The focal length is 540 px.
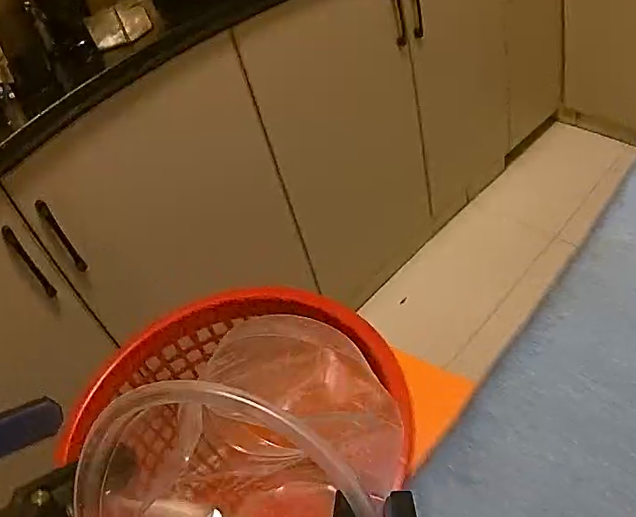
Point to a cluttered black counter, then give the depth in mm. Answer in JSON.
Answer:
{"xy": [198, 16], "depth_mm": 711}

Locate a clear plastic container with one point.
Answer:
[234,462]

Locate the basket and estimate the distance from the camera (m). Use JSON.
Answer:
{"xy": [165, 364], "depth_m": 0.344}

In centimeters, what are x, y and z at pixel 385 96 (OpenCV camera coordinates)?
(13.1, -33.2, 105.7)

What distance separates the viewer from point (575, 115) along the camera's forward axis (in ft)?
5.411

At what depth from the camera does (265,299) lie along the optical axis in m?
0.331

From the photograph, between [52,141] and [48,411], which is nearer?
[48,411]

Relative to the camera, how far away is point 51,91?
0.647 meters

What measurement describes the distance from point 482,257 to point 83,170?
98.4cm

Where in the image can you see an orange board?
(430, 388)

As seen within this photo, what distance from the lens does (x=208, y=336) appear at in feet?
1.140

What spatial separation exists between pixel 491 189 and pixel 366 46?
71.1 cm

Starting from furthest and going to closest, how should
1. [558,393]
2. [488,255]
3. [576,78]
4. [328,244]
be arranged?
1. [576,78]
2. [488,255]
3. [328,244]
4. [558,393]

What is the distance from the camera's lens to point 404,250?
132.9cm

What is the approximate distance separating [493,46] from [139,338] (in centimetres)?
123.6

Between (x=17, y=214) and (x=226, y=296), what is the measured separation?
1.466 feet

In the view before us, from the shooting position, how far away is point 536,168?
154.5cm

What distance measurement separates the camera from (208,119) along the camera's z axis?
792 mm

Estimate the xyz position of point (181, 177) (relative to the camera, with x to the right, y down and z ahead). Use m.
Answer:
(-0.205, -0.127, 0.796)

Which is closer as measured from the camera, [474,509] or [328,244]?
[474,509]

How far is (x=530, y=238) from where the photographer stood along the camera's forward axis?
133.5 centimetres
